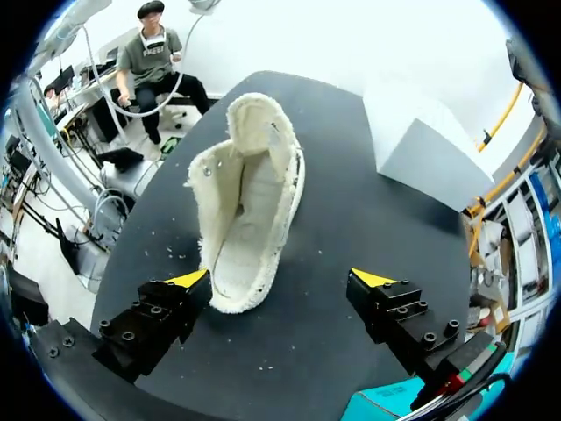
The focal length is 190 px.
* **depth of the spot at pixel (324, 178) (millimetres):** 295
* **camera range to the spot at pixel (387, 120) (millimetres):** 314
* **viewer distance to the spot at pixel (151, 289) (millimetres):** 65
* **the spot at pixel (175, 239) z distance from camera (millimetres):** 213
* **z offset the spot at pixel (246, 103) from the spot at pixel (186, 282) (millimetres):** 66
